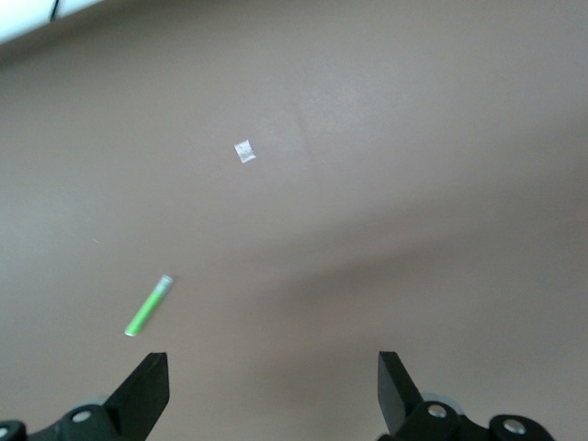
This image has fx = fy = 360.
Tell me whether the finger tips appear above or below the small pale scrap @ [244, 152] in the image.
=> below
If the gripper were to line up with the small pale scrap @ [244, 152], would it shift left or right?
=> left
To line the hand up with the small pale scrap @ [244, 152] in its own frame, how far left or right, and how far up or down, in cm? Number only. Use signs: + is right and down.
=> (-7.1, -14.0)
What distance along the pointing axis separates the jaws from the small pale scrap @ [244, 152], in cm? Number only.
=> 40.4
